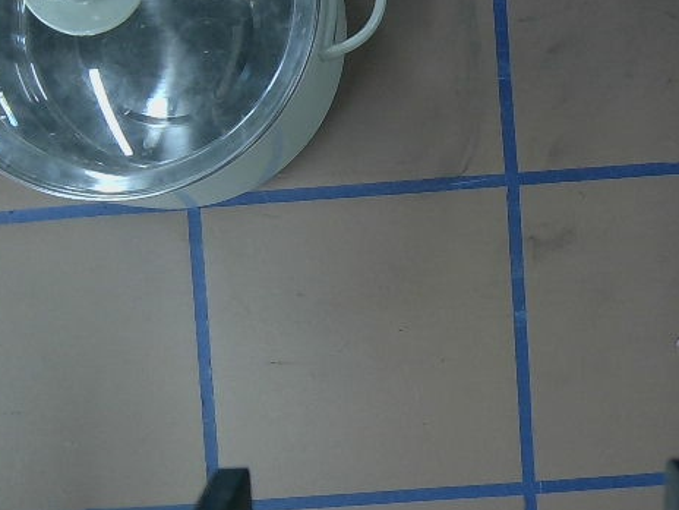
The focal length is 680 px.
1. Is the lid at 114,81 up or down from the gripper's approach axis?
up
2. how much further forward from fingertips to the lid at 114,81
around 11.7 in
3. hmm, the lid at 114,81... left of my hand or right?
left
